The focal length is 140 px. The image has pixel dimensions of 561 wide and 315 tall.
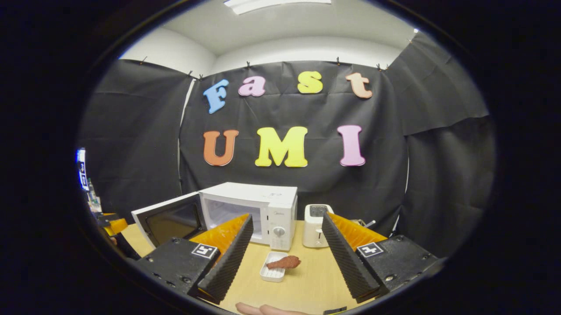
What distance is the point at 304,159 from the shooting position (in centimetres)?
90.0

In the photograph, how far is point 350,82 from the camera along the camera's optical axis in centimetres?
85.2

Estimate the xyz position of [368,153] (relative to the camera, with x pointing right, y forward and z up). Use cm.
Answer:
(57.9, 80.6, 5.7)

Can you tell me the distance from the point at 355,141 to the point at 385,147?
23.8 cm

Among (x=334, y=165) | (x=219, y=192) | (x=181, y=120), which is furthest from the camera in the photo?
(x=181, y=120)

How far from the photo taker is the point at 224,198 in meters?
0.488

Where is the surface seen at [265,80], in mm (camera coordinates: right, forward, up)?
(-135, 987, 756)

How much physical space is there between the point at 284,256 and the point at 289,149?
71.2 centimetres

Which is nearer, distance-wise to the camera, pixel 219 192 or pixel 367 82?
pixel 219 192

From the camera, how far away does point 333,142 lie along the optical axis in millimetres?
865

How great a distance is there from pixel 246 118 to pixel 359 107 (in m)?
0.832

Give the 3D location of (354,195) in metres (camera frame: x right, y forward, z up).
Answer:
(0.483, 0.821, -0.264)

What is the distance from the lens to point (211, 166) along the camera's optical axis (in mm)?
982

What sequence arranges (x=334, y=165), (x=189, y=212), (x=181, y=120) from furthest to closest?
(x=181, y=120) → (x=334, y=165) → (x=189, y=212)

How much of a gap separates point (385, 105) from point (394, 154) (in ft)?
1.417

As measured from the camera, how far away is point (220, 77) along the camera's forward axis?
1.047m

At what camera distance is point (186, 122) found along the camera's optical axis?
103.0 centimetres

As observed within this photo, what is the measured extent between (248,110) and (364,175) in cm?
98.2

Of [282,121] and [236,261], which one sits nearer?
[236,261]

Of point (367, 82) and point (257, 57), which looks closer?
point (367, 82)

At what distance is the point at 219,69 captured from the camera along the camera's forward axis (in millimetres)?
1227

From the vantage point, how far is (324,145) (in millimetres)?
880

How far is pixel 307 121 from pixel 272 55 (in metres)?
0.963
